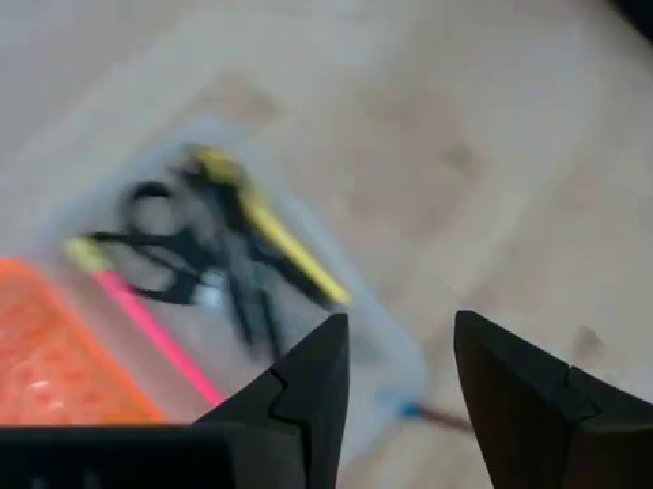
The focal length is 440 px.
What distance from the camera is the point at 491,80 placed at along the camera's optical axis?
35.1 centimetres

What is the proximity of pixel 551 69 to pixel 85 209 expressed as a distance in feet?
1.23

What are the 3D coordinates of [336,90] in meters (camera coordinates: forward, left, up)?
(0.327, -0.008, 0.114)

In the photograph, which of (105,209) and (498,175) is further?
(498,175)

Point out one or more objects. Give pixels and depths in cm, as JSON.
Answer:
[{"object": "pink pen", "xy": [153, 326], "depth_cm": 28.0}, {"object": "tray", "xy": [212, 237], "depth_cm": 29.1}, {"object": "yellow pen", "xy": [294, 247], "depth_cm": 29.0}]

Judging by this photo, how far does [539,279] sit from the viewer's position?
0.33m

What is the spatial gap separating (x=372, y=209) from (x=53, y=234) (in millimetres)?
203

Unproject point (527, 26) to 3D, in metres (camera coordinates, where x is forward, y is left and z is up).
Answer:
(0.364, -0.172, 0.187)

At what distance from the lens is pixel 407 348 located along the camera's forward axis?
30.7cm

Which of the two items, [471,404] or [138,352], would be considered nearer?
[471,404]

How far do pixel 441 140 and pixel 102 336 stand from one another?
0.27 metres

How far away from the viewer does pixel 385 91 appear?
333mm

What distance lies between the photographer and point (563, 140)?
354 mm

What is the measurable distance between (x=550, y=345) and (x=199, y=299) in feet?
0.85

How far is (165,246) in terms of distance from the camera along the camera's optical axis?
0.28 metres

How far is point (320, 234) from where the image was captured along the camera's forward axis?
0.31 metres

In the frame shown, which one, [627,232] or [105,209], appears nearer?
[105,209]

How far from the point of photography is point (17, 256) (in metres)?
0.27
